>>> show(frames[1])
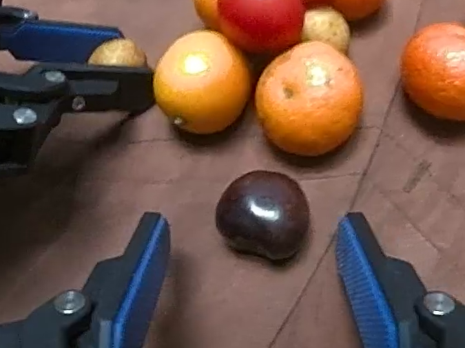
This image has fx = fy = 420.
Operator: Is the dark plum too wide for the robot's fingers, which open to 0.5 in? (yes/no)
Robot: Yes
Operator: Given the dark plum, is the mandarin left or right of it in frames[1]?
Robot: right
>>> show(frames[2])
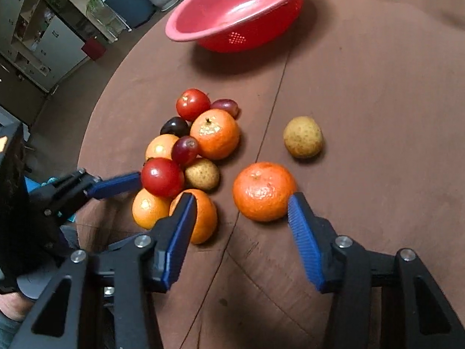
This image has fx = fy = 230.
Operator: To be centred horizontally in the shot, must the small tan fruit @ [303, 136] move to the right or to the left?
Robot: left
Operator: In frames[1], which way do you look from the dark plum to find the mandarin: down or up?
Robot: up
